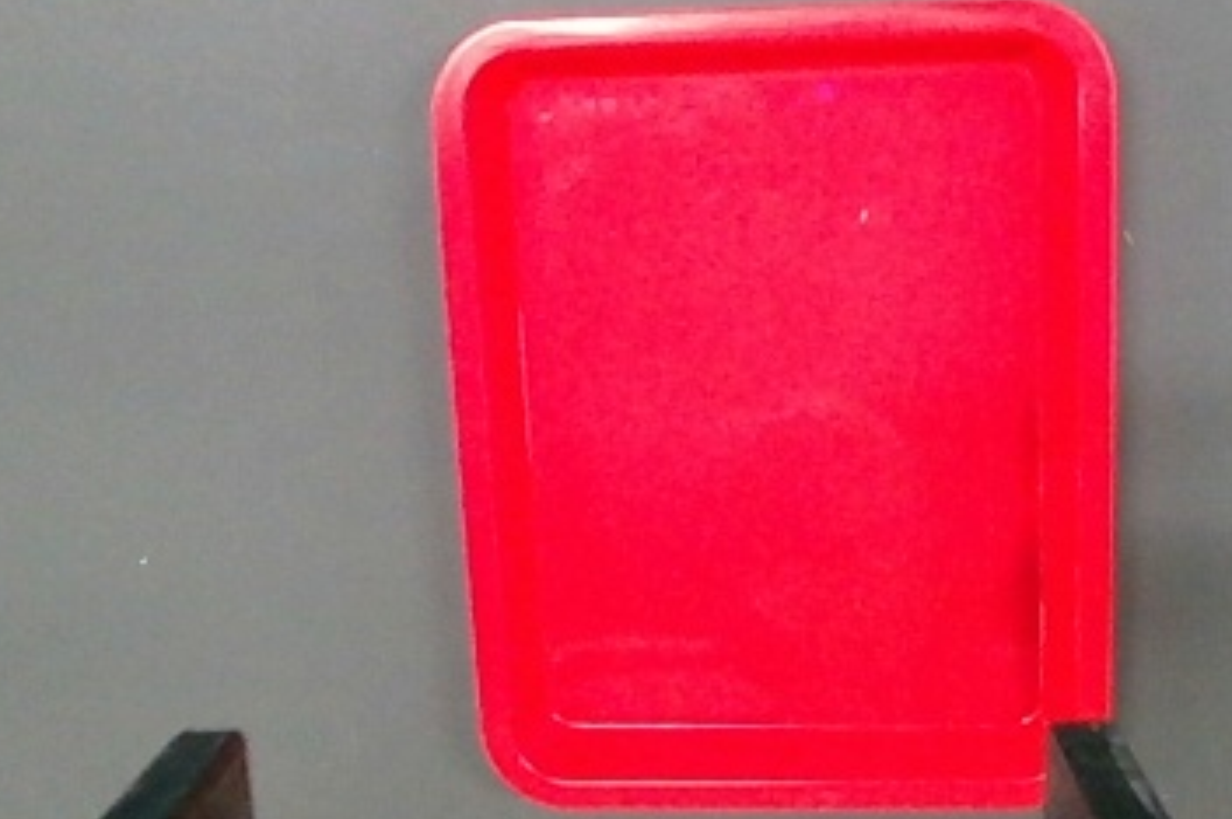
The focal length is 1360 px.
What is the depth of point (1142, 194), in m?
0.546
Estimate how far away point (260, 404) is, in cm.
58.8
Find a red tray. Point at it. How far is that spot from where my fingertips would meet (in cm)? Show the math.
Where the fingertips would meet: at (653, 815), depth ≈ 16.4 cm
Red tray: at (778, 253), depth ≈ 56.0 cm
Forward = object depth - fingertip depth = 56.0 - 16.4 = 39.6 cm
Right of the fingertips ≈ 2.7 cm
Down from the fingertips ≈ -8.2 cm
Distance = √(forward² + right² + down²) = √(39.6² + 2.7² + (-8.2)²) = 40.5 cm
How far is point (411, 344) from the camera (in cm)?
57.8
